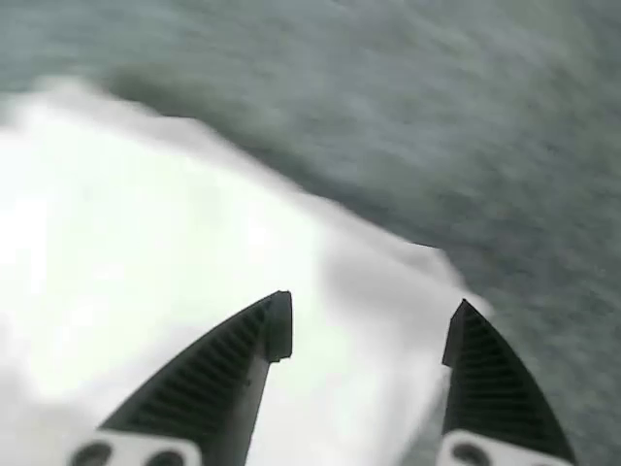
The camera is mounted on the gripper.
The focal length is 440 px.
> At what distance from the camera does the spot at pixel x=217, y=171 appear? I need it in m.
Approximately 0.165m.
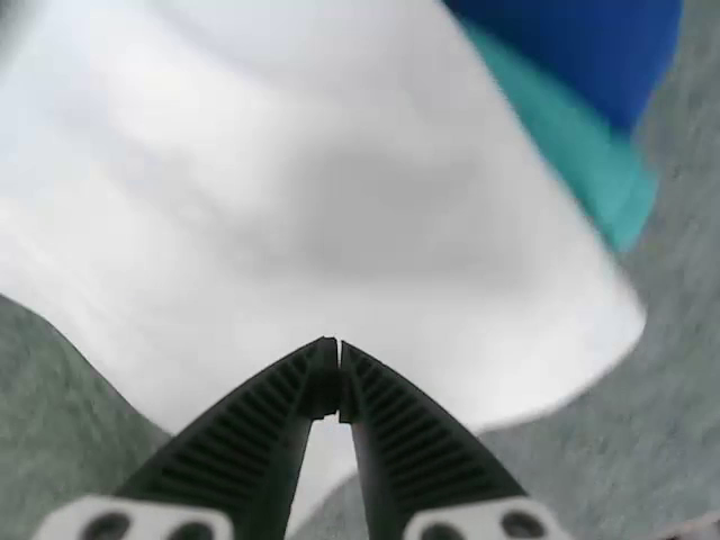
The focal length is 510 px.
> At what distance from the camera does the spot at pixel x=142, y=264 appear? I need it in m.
Approximately 0.215m.
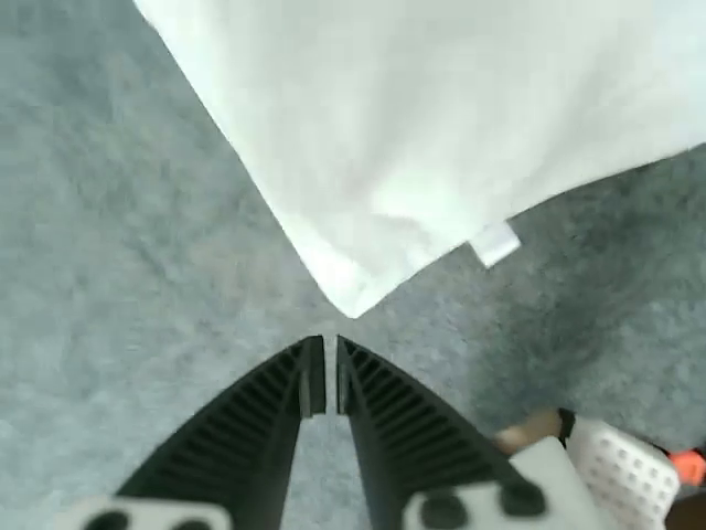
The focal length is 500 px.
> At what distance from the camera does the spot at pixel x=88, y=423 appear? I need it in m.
Approximately 0.224m.
